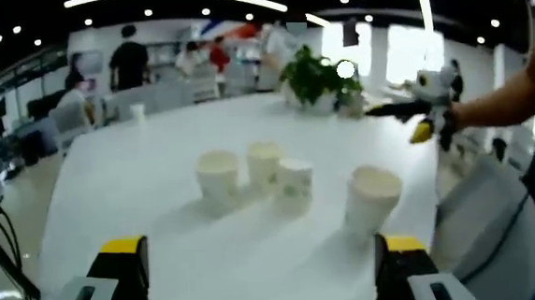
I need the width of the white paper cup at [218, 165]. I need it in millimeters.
Approximately 56 mm.
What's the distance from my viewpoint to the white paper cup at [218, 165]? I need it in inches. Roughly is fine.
Approximately 11 in.
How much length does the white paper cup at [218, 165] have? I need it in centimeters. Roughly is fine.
Approximately 10 cm.
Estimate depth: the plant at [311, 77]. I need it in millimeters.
Approximately 787 mm.
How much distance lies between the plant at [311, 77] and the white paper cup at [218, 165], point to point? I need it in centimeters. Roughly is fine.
Approximately 67 cm.
